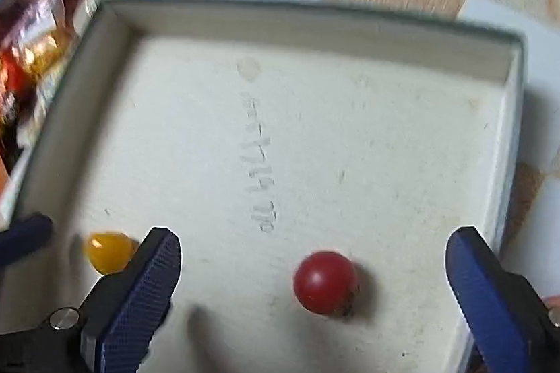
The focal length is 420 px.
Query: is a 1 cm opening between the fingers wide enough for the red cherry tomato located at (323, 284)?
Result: No
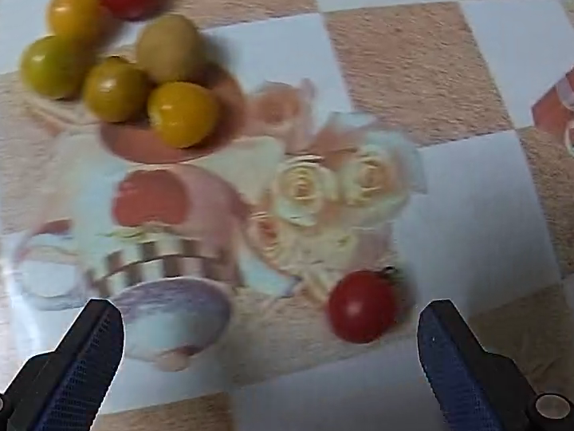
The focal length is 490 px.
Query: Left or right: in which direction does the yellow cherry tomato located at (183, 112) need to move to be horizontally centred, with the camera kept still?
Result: right
